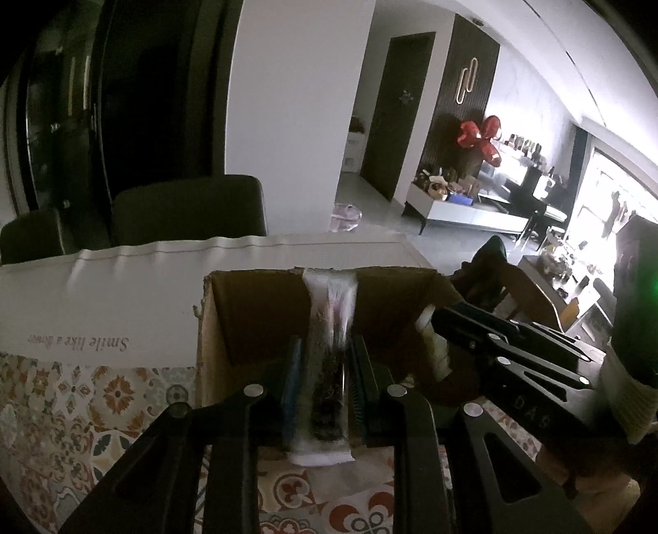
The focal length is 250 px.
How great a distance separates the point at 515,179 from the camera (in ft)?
8.028

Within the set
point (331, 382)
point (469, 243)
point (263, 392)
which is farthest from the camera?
point (469, 243)

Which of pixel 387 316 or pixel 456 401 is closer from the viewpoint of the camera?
pixel 456 401

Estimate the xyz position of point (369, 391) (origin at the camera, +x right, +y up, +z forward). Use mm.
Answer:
(15, -38, 79)

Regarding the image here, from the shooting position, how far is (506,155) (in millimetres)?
2150

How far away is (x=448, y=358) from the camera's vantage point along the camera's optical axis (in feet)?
0.757

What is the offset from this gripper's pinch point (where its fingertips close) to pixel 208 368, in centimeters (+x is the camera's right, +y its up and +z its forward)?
(-7.6, -2.4, 1.4)

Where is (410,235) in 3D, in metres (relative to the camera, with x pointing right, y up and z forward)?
(0.767, 0.397, 2.185)

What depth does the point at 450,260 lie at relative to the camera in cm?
199.4

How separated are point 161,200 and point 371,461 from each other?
587mm

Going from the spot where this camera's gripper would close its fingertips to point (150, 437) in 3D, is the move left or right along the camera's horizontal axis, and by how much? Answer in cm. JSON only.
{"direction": "left", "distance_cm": 5.0}

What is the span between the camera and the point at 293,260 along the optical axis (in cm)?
47.3

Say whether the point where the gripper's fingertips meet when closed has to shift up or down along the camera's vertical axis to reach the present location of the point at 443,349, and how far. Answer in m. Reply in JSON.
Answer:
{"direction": "down", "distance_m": 0.039}

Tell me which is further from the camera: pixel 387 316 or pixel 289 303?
pixel 387 316

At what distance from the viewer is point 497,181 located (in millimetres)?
2395

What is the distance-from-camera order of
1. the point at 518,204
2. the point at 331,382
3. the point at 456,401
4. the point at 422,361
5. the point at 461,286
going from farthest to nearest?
the point at 518,204
the point at 461,286
the point at 422,361
the point at 456,401
the point at 331,382

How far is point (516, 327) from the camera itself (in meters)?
0.127

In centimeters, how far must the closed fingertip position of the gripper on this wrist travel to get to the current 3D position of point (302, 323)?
12.7

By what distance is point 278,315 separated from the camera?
239mm

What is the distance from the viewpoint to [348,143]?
2.993m

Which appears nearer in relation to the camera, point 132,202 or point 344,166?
point 132,202

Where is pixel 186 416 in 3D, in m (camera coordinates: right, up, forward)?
(-0.043, -0.042, 0.061)

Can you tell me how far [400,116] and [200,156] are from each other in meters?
2.230

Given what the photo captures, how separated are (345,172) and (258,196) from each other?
3086 mm

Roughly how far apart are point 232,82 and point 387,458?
127.0cm

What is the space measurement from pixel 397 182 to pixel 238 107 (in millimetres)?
2063

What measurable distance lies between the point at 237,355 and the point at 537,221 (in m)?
3.895
